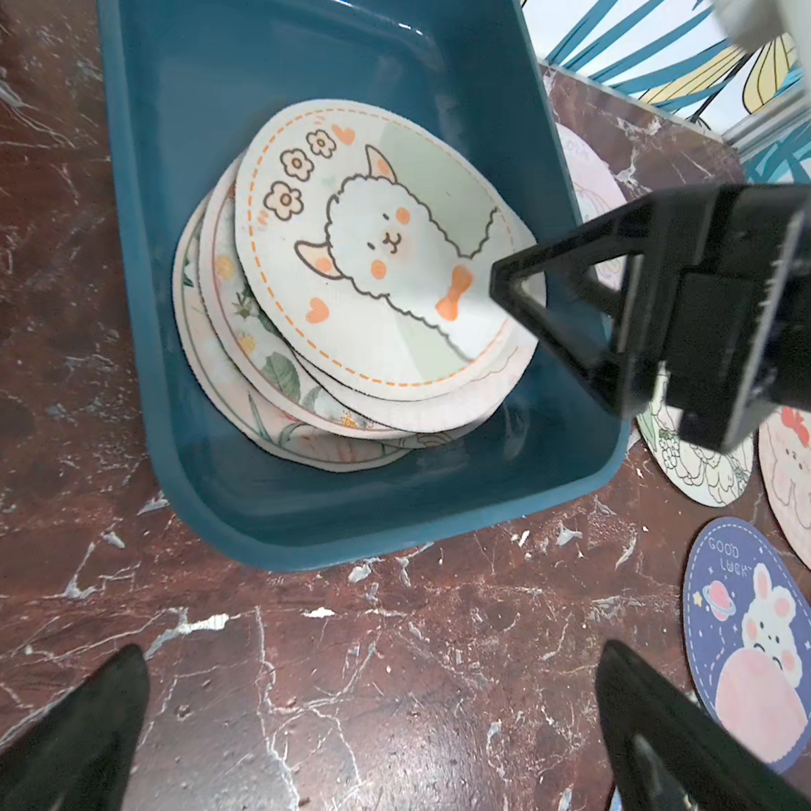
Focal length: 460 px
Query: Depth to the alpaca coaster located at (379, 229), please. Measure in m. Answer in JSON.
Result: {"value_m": 0.263}
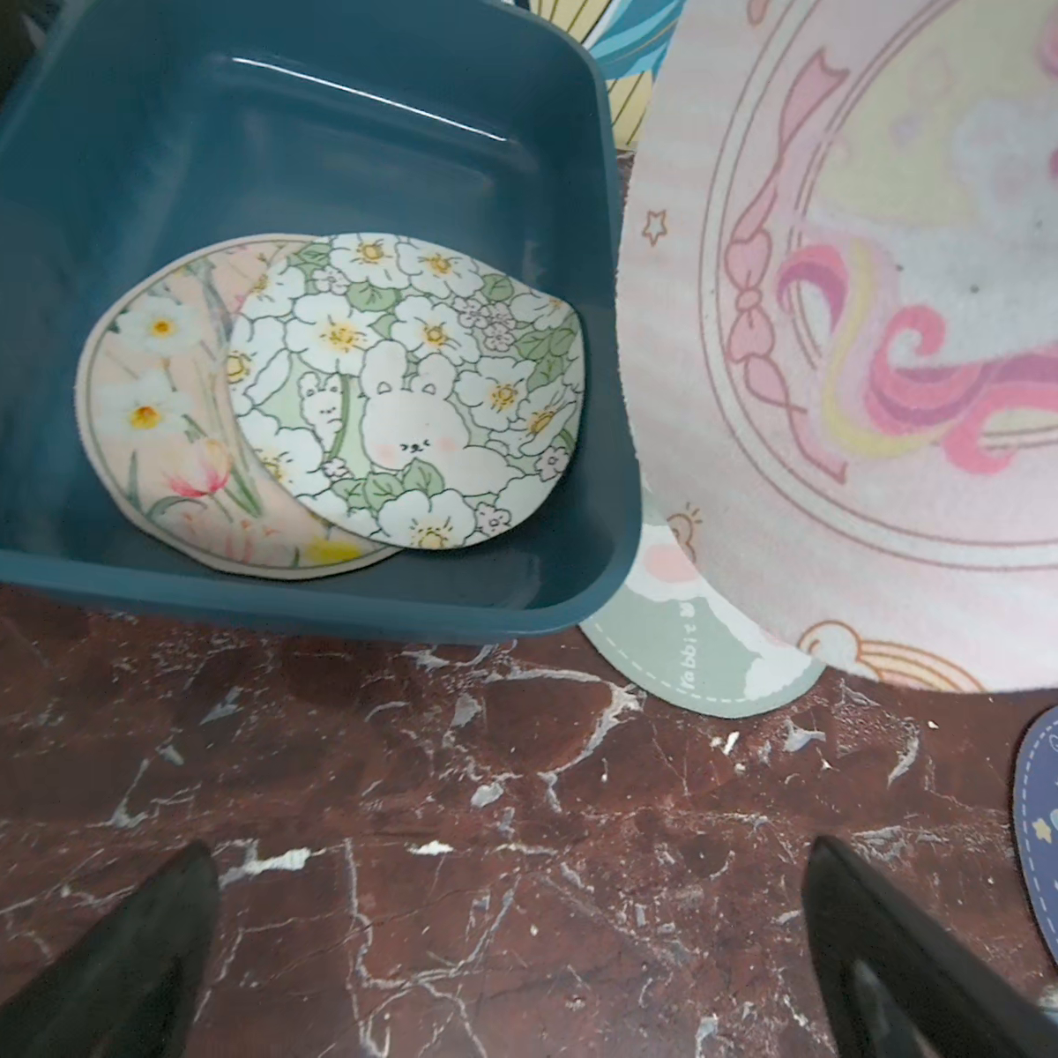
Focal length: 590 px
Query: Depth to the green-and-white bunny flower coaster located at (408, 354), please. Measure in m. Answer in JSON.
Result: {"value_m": 0.294}
